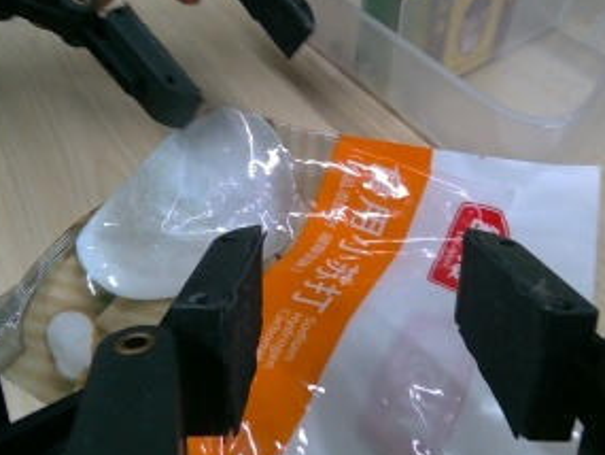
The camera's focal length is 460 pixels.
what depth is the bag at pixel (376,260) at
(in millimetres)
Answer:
Around 156 millimetres.
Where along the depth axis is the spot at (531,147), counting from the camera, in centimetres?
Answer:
Looks like 16.8 centimetres.
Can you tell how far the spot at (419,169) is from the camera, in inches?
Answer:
Somewhere near 6.8 inches.
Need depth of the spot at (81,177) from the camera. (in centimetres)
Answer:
24.0 centimetres, roughly.
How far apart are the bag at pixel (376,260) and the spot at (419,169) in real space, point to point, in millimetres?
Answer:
roughly 41 millimetres
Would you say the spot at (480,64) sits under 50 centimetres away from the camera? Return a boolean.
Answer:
True
